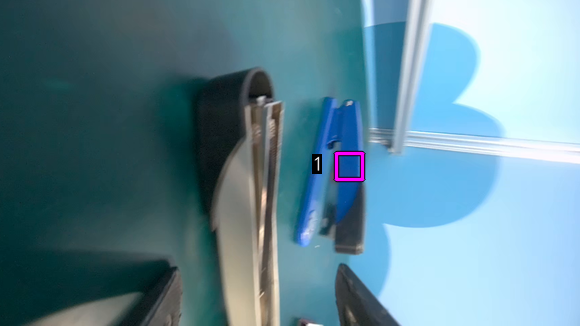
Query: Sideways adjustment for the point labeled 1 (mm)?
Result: 91 mm to the right
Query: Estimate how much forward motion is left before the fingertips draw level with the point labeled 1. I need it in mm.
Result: Approximately 125 mm
